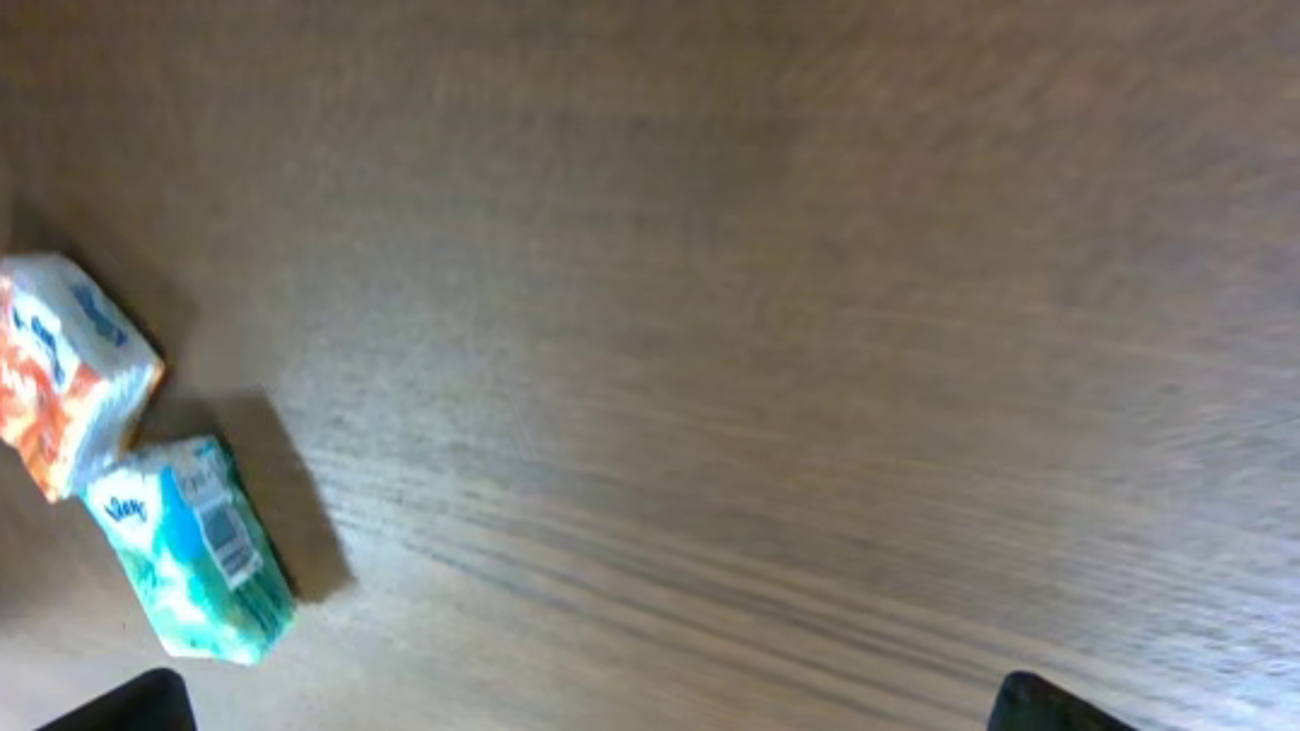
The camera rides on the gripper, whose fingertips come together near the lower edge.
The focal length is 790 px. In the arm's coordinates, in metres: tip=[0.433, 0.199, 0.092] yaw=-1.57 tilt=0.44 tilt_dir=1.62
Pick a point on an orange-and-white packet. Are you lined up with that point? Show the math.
Orange-and-white packet: pixel (68, 375)
Going straight down, the gripper lands at: (767, 412)
Error right in the image ≈ -0.211 m
Error up in the image ≈ -0.018 m (measured in the arm's xy plane; from this camera angle, the point appears above the landing spot)
Image right, in the arm's axes = (cos(yaw), sin(yaw)) = (cos(-1.57), sin(-1.57)) = (0.001, -1.000)
Image up, in the arm's axes = (-sin(yaw), cos(yaw)) = (1.000, 0.001)
Move = error right · image right + error up · image up = -0.211 · (0.001, -1.000) + (-0.018) · (1.000, 0.001) = (-0.018, 0.211) m
New position = tip + move = (0.433, 0.199) + (-0.018, 0.211) = (0.415, 0.410) m
Length of the move = √((-0.018)² + 0.211²) = 0.212 m
Lined up (within 0.02 m)? 0.212 ≥ 0.02, so no
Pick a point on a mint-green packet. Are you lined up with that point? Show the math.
Mint-green packet: pixel (170, 507)
Going straight down, the gripper lands at: (767, 412)
Error right in the image ≈ -0.175 m
Error up in the image ≈ -0.056 m
Image right, in the arm's axes = (cos(yaw), sin(yaw)) = (cos(-1.57), sin(-1.57)) = (0.001, -1.000)
Image up, in the arm's axes = (-sin(yaw), cos(yaw)) = (1.000, 0.001)
Move = error right · image right + error up · image up = -0.175 · (0.001, -1.000) + (-0.056) · (1.000, 0.001) = (-0.056, 0.175) m
New position = tip + move = (0.433, 0.199) + (-0.056, 0.175) = (0.377, 0.374) m
Length of the move = √((-0.056)² + 0.175²) = 0.184 m
Lined up (within 0.02 m)? 0.184 ≥ 0.02, so no
